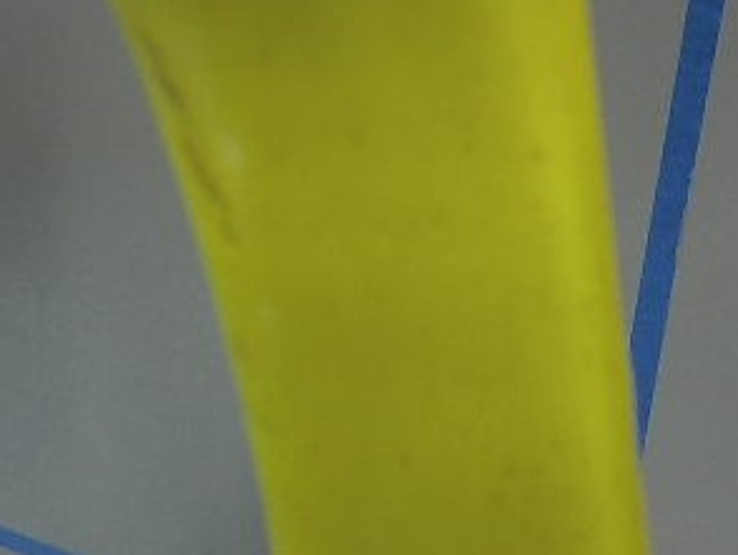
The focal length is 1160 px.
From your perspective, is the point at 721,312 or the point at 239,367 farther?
the point at 721,312

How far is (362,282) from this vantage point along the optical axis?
0.110 meters

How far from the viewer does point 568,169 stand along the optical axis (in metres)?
0.137

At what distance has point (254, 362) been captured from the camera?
0.384 feet

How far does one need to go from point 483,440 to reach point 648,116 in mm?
246

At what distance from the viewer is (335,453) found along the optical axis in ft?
0.375

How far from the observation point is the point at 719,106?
1.087 ft

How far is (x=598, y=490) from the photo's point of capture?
0.128 metres

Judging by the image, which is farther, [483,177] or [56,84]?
[56,84]

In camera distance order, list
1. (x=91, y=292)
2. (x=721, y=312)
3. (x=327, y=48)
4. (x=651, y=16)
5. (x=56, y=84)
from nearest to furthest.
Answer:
(x=327, y=48), (x=651, y=16), (x=721, y=312), (x=56, y=84), (x=91, y=292)

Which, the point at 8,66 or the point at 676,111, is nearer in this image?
the point at 676,111

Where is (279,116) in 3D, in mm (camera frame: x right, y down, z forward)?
(-8, -15, 108)

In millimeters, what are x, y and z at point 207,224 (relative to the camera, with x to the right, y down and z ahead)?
(-16, -5, 116)

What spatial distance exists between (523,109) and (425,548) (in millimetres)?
50

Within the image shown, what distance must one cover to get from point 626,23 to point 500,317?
0.240m

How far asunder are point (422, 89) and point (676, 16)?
238mm

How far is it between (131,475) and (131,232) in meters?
0.104

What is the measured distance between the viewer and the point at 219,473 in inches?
18.00

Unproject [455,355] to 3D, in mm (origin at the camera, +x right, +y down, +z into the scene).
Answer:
(8, 7, 113)

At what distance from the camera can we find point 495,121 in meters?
0.122

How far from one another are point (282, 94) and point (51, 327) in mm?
381

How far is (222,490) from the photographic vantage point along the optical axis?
18.13 inches

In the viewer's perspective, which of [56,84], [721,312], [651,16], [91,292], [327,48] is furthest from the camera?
[91,292]
